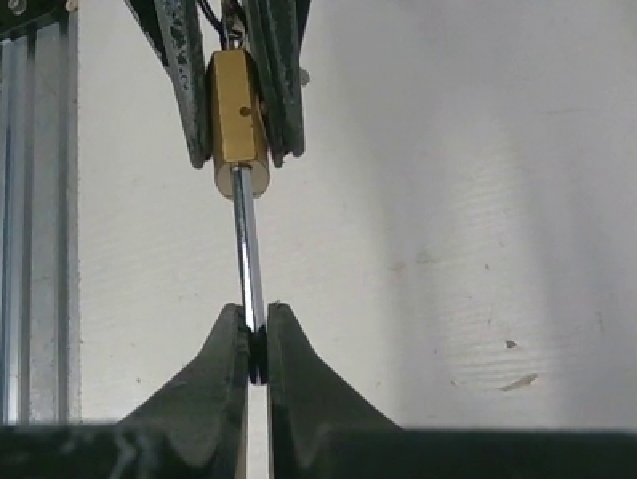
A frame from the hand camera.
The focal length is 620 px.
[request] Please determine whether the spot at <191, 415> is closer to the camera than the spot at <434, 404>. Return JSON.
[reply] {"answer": true}
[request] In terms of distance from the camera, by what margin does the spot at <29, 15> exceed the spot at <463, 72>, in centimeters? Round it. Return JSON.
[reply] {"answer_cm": 11}
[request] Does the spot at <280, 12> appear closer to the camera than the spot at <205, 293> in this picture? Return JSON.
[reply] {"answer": true}
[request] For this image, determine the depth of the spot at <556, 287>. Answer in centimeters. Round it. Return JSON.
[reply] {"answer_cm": 27}
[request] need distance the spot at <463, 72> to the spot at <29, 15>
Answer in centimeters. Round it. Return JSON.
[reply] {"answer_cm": 31}
